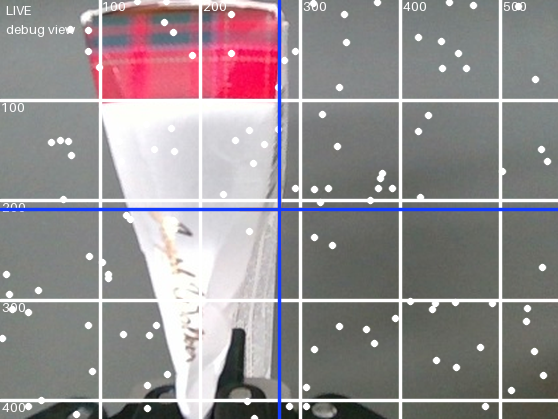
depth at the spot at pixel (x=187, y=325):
4.5 inches
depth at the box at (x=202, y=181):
4.2 inches
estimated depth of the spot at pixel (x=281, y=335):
23.3 inches
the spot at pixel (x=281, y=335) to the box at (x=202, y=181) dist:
19.9 inches
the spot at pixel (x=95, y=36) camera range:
4.0 inches
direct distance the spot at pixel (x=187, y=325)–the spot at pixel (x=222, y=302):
0.4 inches
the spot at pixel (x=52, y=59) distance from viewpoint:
19.8 inches
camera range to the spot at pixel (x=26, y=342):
22.5 inches
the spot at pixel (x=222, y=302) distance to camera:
4.6 inches
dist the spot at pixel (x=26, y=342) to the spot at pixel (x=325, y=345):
13.4 inches
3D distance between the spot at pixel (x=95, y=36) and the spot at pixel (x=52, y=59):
18.1 inches
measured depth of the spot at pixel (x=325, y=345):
23.5 inches
